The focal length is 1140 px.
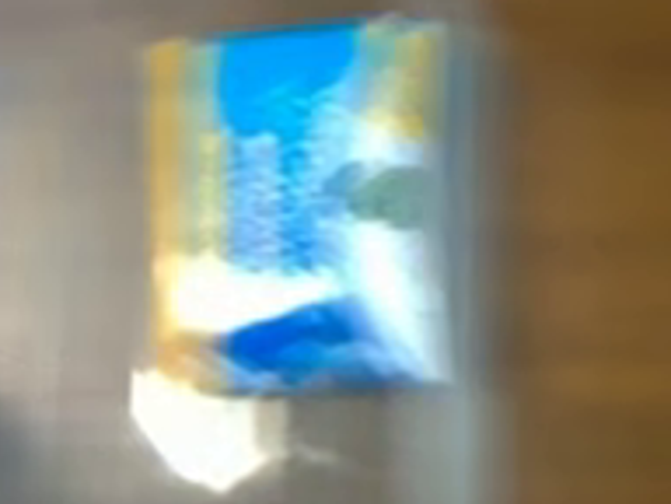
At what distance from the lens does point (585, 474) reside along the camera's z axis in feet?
1.16

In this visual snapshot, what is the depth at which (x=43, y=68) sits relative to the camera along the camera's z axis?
438 mm

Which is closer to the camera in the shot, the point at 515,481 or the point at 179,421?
the point at 515,481

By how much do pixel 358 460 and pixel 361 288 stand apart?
66 millimetres

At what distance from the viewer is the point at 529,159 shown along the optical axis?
37.4 centimetres

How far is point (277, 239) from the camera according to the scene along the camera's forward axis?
357 millimetres

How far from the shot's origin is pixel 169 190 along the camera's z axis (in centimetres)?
38.2

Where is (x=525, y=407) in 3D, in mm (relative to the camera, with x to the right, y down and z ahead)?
(61, 50, 363)

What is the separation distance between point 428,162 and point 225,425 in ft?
0.38

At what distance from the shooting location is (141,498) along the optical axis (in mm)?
401

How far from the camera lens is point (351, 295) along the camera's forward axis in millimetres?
345

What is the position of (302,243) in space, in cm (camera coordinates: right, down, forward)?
(-0.8, -0.3, 35.3)

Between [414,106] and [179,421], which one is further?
[179,421]

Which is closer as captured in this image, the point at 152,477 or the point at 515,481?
the point at 515,481

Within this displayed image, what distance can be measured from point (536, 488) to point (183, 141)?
155 millimetres

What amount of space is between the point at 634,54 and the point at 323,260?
0.404ft

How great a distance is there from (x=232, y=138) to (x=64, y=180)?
3.36 inches

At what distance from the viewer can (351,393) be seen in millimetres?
382

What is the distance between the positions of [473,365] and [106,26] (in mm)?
180

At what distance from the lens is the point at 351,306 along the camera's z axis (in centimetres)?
34.5

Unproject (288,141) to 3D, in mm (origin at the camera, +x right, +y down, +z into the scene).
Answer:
(-12, -33, 360)
